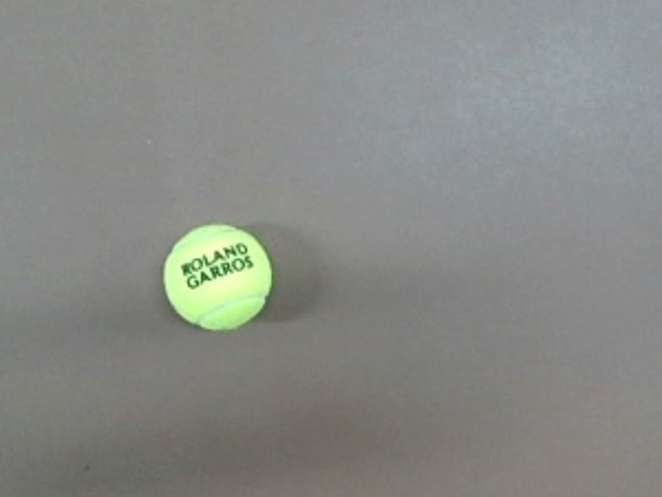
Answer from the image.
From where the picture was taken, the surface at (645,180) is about 566 mm away.
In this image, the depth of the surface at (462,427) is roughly 593 mm.
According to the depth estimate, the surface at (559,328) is 580 mm from the camera.
